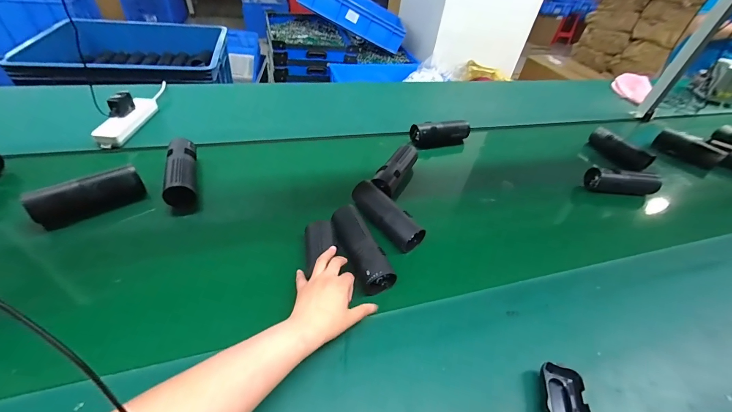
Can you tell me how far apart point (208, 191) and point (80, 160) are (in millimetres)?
345

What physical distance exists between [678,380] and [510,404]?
302mm

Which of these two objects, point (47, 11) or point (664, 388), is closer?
point (664, 388)

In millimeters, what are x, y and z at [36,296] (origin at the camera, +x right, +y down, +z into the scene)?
(-639, 176, 605)

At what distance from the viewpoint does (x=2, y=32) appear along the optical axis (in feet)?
5.999

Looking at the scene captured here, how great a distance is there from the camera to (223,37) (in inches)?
49.95

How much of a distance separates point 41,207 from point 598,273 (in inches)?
38.06

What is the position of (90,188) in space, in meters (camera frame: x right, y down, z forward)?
(-0.487, -0.031, 0.552)

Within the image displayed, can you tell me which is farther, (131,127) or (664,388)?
(131,127)

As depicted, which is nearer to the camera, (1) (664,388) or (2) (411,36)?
(1) (664,388)

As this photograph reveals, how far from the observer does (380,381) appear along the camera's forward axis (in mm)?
407

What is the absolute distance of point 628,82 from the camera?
1.423 metres

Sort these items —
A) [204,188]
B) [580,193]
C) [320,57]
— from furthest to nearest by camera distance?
[320,57] > [580,193] > [204,188]

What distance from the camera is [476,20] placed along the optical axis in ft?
6.182

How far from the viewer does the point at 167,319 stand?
0.527 m

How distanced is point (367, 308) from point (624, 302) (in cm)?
48.4

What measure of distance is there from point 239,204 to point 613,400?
74.1 cm

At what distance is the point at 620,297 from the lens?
572 mm

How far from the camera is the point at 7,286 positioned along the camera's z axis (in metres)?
0.576

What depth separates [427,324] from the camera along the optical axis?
1.555 feet

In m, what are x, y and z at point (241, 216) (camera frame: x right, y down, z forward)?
(-0.257, 0.022, 0.642)

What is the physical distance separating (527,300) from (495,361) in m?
0.147

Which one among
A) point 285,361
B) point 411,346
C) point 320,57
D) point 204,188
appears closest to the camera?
point 285,361
